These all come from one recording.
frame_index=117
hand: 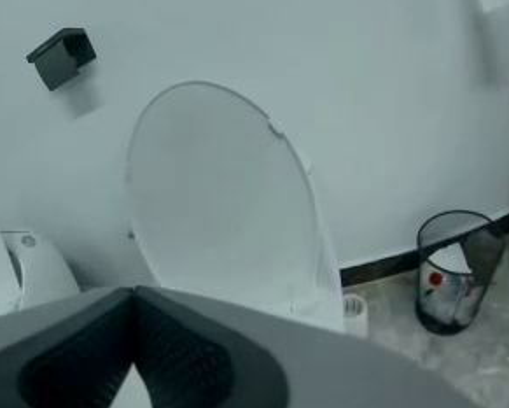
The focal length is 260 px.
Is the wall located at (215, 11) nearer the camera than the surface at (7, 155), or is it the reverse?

the wall located at (215, 11)

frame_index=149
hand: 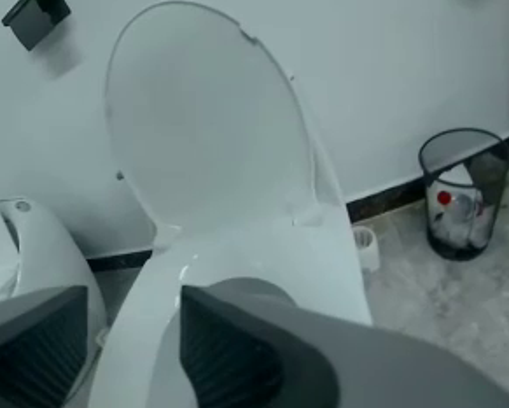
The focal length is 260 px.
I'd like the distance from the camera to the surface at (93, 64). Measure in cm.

59.1 cm

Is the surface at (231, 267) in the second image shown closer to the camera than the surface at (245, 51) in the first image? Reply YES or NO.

YES

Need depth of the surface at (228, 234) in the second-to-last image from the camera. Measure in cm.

50.3 cm

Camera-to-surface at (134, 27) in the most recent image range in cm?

36.0 cm

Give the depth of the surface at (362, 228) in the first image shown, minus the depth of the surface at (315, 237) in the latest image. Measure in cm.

47.6 cm

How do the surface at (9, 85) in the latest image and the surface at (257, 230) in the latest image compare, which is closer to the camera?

the surface at (257, 230) in the latest image

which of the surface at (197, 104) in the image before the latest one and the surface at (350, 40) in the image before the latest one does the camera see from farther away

the surface at (350, 40) in the image before the latest one

